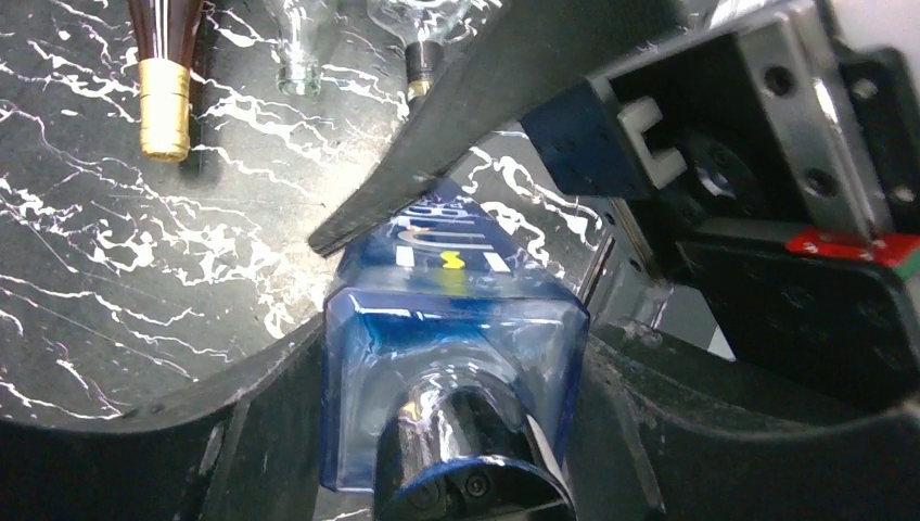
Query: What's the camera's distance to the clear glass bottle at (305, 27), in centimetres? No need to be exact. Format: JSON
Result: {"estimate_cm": 33}
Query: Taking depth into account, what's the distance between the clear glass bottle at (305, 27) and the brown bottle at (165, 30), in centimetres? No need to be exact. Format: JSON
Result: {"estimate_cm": 9}
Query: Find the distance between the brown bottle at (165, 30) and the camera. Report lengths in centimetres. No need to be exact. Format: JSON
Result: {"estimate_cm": 31}
